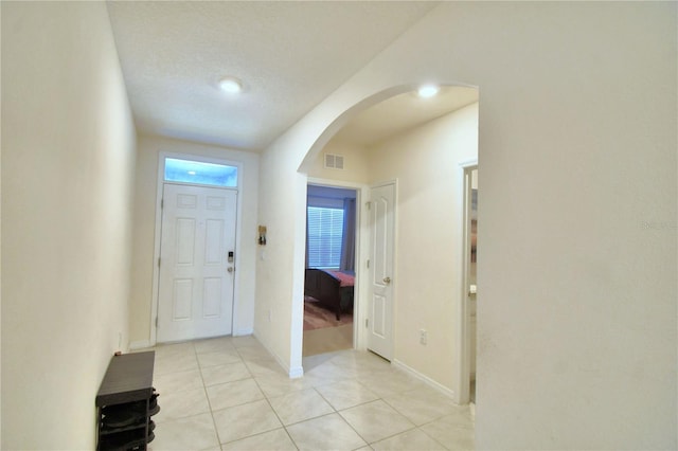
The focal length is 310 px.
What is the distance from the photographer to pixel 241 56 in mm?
1955

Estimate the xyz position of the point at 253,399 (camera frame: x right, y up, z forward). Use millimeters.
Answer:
(-696, -1423, 2498)

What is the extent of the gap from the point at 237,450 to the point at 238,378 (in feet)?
3.35

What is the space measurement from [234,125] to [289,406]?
8.83 ft

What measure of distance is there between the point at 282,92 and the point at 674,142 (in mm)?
2285

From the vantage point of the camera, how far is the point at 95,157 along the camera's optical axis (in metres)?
1.48

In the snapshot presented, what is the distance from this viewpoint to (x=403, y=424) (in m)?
2.21

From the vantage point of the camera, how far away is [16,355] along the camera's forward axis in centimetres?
72

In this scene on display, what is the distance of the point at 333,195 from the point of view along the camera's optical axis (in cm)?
784

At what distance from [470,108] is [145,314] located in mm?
4142

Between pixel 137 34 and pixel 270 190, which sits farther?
pixel 270 190

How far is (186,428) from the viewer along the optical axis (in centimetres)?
211

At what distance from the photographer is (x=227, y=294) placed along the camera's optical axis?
4.08 metres

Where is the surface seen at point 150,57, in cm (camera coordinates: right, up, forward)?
(-122, 109, 199)

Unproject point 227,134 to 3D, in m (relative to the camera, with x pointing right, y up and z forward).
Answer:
(-1.29, 1.04, 3.52)

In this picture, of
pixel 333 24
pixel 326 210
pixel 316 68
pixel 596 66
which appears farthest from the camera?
pixel 326 210

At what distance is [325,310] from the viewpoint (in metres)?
5.73

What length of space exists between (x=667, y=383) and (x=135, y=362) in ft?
8.22

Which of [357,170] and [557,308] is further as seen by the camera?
[357,170]

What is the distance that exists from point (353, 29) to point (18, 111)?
151 cm

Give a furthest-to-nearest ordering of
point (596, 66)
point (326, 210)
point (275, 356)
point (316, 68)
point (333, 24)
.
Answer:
point (326, 210)
point (275, 356)
point (316, 68)
point (333, 24)
point (596, 66)

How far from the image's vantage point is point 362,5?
1505 millimetres

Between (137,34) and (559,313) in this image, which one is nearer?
(559,313)
